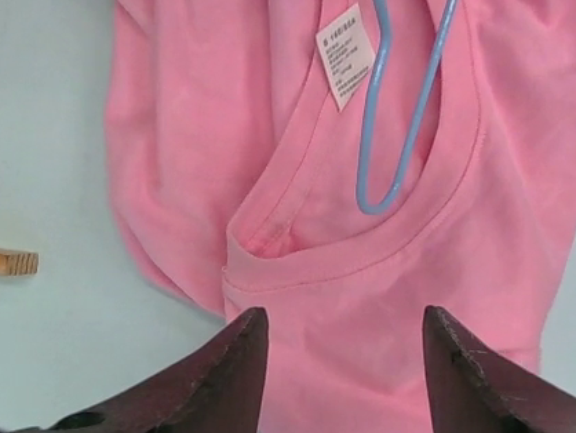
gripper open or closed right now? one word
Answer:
Open
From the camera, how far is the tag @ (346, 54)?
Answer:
about 260 mm
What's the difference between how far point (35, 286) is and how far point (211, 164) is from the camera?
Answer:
about 53 mm
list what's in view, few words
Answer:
pink garment, white tag, blue looped tube, black gripper fingers
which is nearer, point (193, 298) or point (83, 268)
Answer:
point (193, 298)
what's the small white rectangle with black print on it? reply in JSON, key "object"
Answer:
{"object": "tag"}
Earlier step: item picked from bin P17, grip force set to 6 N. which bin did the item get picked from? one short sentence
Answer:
The item was picked from bin P17.
